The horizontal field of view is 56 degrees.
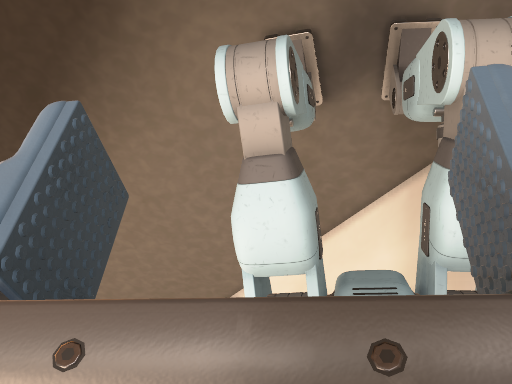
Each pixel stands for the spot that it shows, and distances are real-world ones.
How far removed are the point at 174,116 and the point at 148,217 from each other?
0.522 m

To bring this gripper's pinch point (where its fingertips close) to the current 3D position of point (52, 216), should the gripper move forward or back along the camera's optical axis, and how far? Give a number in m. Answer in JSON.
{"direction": "back", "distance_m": 0.021}

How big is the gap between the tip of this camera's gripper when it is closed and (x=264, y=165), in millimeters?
642

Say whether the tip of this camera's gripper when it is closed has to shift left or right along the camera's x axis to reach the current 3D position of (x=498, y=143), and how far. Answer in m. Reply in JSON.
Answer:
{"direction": "right", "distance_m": 0.042}

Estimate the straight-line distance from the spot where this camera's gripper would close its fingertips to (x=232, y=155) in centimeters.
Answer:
142.2

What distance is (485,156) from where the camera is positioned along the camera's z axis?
101mm

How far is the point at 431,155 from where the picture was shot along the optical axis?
1.484m

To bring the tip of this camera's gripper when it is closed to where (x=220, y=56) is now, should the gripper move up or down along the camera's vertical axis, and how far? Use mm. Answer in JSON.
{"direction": "up", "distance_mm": 199}

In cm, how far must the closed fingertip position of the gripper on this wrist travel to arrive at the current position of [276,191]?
62.8

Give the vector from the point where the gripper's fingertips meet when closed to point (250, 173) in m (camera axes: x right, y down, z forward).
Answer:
(-0.013, -0.016, 0.644)

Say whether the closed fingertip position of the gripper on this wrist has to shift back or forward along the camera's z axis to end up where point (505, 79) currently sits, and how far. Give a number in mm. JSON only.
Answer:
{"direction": "back", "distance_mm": 28}

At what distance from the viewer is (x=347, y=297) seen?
67mm

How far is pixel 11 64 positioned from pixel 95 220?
4.669 feet

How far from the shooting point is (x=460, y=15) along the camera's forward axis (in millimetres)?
1147

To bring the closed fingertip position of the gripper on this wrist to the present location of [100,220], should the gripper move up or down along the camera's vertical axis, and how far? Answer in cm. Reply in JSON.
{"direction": "down", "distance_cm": 2.2}

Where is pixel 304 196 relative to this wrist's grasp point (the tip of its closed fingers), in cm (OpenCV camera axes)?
(7.3, 2.1, 63.5)

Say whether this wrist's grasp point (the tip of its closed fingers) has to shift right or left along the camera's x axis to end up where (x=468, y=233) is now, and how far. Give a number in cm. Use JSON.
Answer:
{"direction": "right", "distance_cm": 4.6}

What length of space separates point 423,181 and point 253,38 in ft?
2.277

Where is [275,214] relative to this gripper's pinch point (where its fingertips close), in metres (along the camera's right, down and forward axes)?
(0.026, 0.049, 0.624)

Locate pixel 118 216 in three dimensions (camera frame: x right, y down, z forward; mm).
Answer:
(-40, 7, 142)
